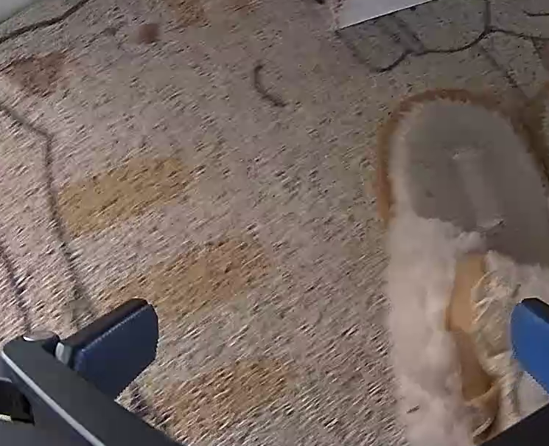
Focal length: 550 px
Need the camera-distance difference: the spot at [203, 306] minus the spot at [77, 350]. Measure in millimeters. 117 mm more distance.
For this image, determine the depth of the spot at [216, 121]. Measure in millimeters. It's 250 mm away.
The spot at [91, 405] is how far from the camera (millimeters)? Maybe 79 mm.
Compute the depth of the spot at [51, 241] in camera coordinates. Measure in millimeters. Roughly 223 mm from the viewpoint.
